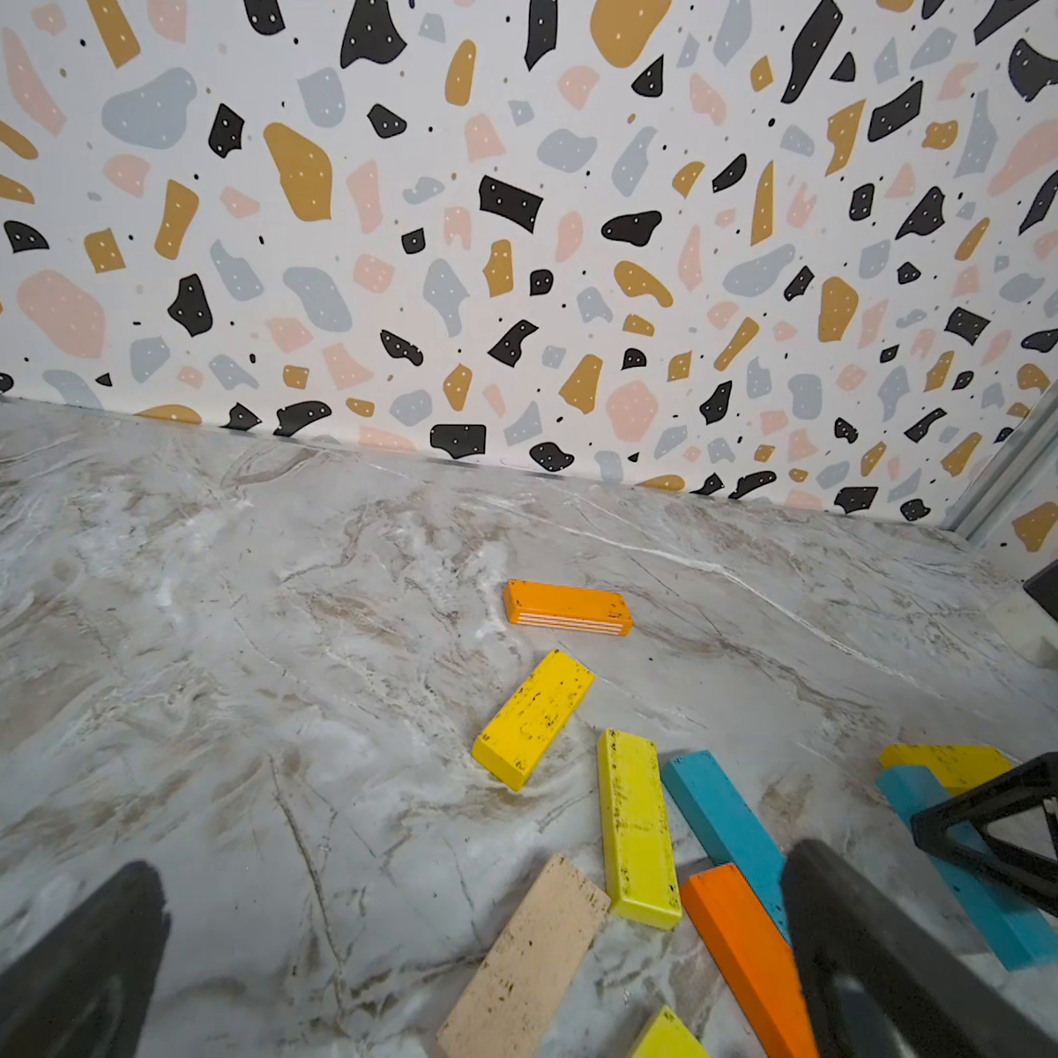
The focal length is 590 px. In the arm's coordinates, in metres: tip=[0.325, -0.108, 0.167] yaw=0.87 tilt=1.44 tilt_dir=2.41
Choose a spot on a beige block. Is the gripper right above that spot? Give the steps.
Beige block: at (532, 953)
Going straight down, the gripper lands: below the picture
Error right in the picture: about 0.067 m
Error up in the picture: about 0.057 m
Picture right, in the arm's axes = (cos(yaw), sin(yaw)) = (cos(0.87), sin(0.87)) = (0.645, 0.764)
Picture up, in the arm's axes = (-sin(yaw), cos(yaw)) = (-0.764, 0.645)
Move = error right * picture right + error up * picture up = 0.067 * (0.645, 0.764) + 0.057 * (-0.764, 0.645) = (0.000, 0.088) m
Target = tip + move = (0.325, -0.108) + (0.000, 0.088) = (0.325, -0.020) m
Distance to move = sqrt(0.000^2 + 0.088^2) = 0.088 m
Lined up (within 0.02 m)? 0.088 >= 0.02, so no
